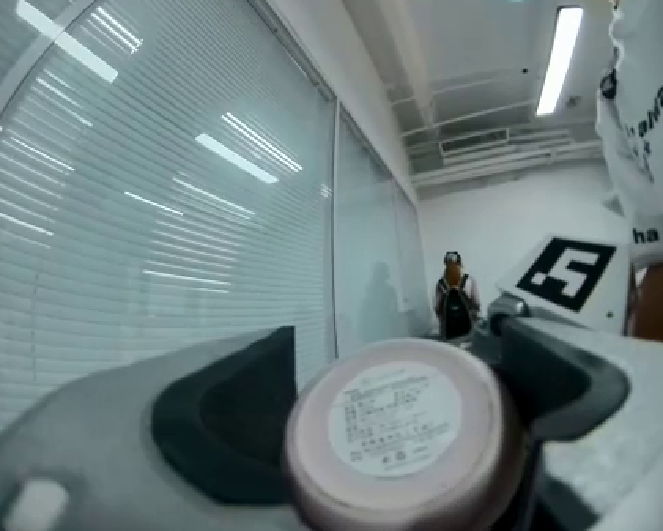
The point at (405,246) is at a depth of 237 centimeters.
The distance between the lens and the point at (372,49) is 185 centimeters.
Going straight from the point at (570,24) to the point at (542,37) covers 92 centimeters.
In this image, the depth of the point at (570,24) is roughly 55 centimeters.
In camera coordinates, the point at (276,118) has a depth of 83 centimeters.
